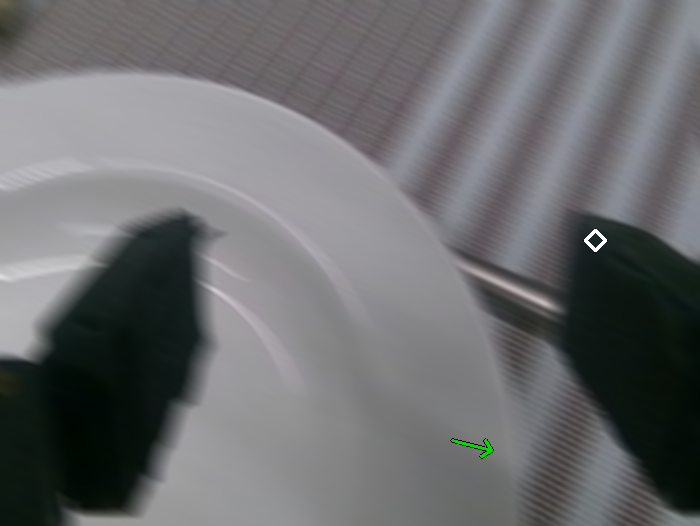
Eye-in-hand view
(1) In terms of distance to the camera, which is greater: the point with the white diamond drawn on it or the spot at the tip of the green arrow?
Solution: The spot at the tip of the green arrow
